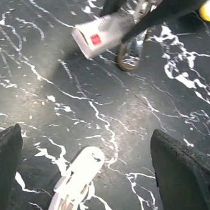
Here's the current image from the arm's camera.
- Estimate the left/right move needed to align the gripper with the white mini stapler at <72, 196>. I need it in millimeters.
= 13 to the left
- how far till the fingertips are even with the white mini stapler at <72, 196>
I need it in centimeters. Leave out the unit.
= 0.7
